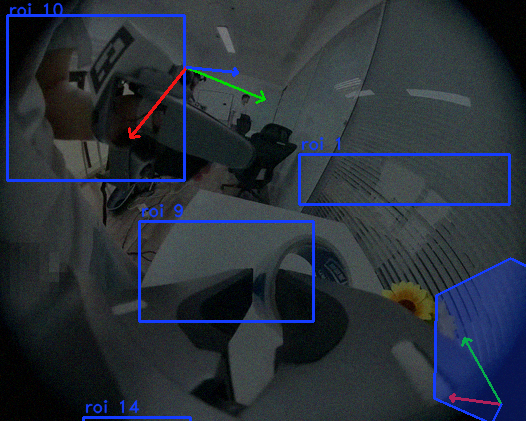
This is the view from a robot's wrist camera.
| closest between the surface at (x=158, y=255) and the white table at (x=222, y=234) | The surface at (x=158, y=255). |
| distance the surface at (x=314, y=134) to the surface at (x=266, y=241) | 1024mm. |
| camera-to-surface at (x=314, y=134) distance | 914mm. |
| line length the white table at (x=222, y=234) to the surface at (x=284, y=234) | 167mm. |
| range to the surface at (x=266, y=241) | 300mm. |
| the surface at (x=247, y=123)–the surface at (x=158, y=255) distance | 3548mm. |
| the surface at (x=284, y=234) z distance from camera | 339mm. |
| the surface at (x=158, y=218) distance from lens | 1075mm. |
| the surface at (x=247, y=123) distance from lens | 2857mm. |
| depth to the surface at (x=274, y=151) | 1132mm. |
